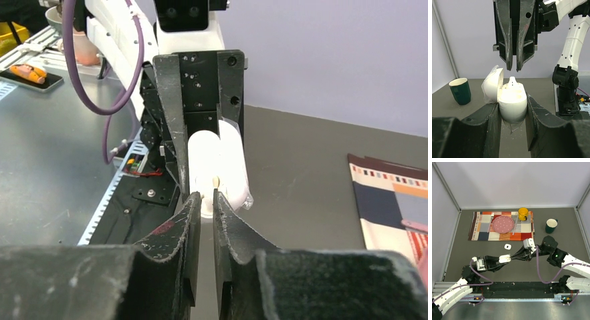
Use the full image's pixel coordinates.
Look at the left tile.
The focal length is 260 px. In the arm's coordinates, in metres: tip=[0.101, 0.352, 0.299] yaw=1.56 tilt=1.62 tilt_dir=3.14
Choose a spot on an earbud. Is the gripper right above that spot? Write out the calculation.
Earbud: pixel (216, 180)
Where the gripper would land: (204, 211)
Offset right in the image: about 0.006 m
Offset up in the image: about 0.020 m
Image right, in the arm's axes = (cos(yaw), sin(yaw)) = (cos(1.56), sin(1.56)) = (0.011, 1.000)
Image up, in the arm's axes = (-sin(yaw), cos(yaw)) = (-1.000, 0.011)
Move = offset right * image right + offset up * image up = 0.006 * (0.011, 1.000) + 0.020 * (-1.000, 0.011) = (-0.020, 0.006) m
Target = tip + move = (0.101, 0.352) + (-0.020, 0.006) = (0.081, 0.358) m
Length of the move = sqrt((-0.020)^2 + 0.006^2) = 0.021 m
Lined up (within 0.02 m)? 0.021 >= 0.02, so no
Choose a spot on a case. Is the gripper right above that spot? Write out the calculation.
Case: pixel (216, 157)
Where the gripper would land: (204, 211)
Offset right in the image: about 0.006 m
Offset up in the image: about 0.040 m
Image right, in the arm's axes = (cos(yaw), sin(yaw)) = (cos(1.56), sin(1.56)) = (0.011, 1.000)
Image up, in the arm's axes = (-sin(yaw), cos(yaw)) = (-1.000, 0.011)
Move = offset right * image right + offset up * image up = 0.006 * (0.011, 1.000) + 0.040 * (-1.000, 0.011) = (-0.040, 0.006) m
Target = tip + move = (0.101, 0.352) + (-0.040, 0.006) = (0.061, 0.358) m
Length of the move = sqrt((-0.040)^2 + 0.006^2) = 0.040 m
Lined up (within 0.02 m)? 0.040 >= 0.02, so no
